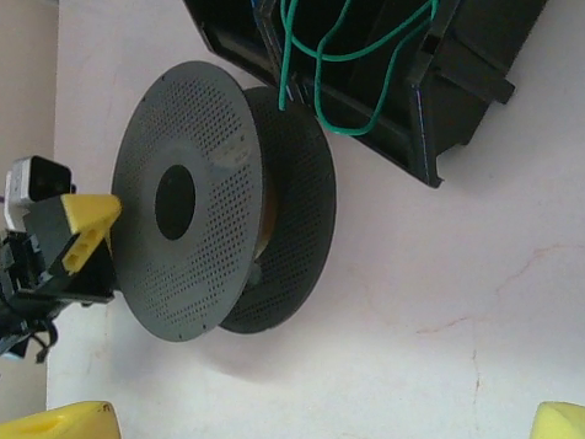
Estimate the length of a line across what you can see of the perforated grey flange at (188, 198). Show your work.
True span ~ 19.1 cm
Opposite edges: (188, 63), (188, 338)
Apparent span = 338 - 63 = 275 px
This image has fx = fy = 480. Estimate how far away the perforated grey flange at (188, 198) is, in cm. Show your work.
Distance = focal length * true span / apparent span = 480 * 19.1 / 275 = 33.3 cm
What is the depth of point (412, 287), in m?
0.287
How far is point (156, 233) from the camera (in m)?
0.357
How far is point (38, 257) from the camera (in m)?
0.358
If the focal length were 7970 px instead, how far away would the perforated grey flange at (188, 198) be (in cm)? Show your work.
Distance = focal length * true span / apparent span = 7970 * 19.1 / 275 = 553.6 cm
